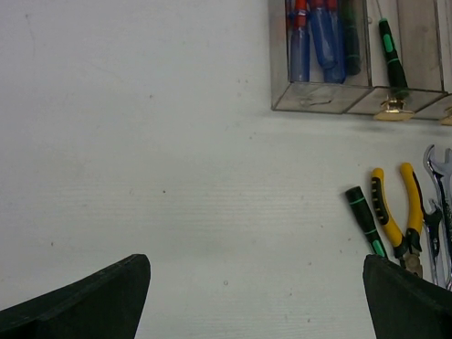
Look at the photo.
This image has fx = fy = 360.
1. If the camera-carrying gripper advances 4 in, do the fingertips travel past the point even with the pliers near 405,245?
no
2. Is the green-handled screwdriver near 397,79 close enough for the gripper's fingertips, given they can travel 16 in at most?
yes
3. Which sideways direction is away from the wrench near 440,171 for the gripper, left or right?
left
